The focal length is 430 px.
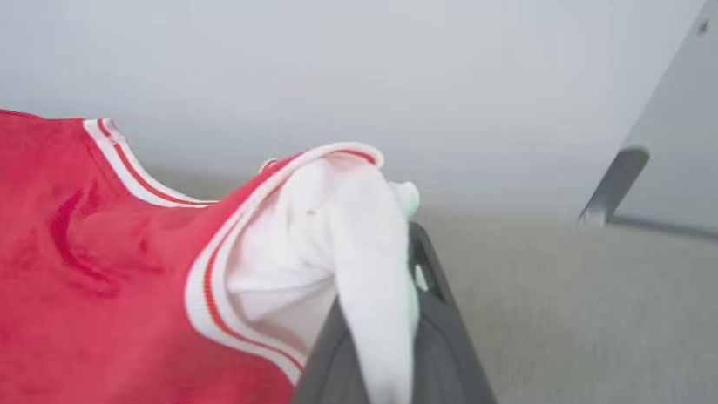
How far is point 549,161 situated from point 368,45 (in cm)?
27.5

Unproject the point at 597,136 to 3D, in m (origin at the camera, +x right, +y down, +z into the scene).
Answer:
(0.281, -0.076, 0.484)

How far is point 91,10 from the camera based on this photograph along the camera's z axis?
1.497 ft

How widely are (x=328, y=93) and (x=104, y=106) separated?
0.317 metres

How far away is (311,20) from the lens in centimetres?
42.3

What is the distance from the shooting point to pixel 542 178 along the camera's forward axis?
0.557 metres

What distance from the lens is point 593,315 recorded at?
0.334m

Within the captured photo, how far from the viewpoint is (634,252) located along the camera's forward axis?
37.0 cm

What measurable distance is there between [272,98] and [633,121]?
42.2cm

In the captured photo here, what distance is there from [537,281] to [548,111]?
21.4cm

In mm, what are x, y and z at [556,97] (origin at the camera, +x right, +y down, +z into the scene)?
(217, -113, 450)

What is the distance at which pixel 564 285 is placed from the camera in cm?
35.0

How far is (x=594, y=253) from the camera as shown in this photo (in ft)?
1.208

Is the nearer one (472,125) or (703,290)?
(703,290)

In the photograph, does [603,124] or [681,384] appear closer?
[681,384]

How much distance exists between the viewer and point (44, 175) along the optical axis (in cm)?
28.2

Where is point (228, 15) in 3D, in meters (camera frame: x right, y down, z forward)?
(-0.134, -0.192, 0.434)

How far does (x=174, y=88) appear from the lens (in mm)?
534

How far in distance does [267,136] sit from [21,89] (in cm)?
33.7

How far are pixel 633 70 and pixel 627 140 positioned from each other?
0.368 ft

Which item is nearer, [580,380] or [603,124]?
[580,380]
